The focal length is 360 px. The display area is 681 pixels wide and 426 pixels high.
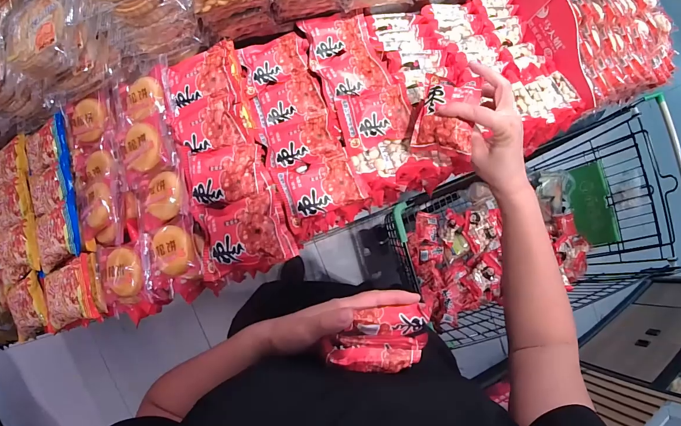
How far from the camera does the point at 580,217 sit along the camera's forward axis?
95.4 centimetres

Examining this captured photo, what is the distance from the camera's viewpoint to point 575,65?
46.1 centimetres

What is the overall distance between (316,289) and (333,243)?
0.722 ft

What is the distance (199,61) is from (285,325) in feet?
1.024

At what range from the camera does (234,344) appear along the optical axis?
0.354 meters

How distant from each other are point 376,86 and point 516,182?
8.72 inches

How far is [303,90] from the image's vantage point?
0.450m

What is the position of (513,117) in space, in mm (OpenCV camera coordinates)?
(186, -103, 347)

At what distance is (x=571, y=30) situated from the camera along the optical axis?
0.434 meters

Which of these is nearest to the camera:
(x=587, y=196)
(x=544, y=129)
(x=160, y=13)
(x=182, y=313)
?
(x=160, y=13)

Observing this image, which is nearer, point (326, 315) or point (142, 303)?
point (326, 315)

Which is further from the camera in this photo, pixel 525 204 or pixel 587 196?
pixel 587 196

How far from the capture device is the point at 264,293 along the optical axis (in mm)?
1532

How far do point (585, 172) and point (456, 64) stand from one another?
2.395 feet

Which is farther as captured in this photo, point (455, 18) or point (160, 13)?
point (455, 18)

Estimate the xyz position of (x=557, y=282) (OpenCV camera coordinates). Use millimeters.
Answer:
(257, 91, 370)

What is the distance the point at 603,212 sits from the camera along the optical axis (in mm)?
882

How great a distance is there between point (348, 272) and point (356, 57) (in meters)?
1.125

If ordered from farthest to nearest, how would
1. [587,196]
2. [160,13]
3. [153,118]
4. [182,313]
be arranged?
[182,313] → [587,196] → [153,118] → [160,13]

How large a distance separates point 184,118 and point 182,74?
0.177 feet

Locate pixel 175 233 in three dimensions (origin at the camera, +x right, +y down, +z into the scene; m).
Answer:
(-0.187, 0.026, 0.374)

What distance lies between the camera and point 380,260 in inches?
58.76

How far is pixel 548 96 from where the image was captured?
481mm
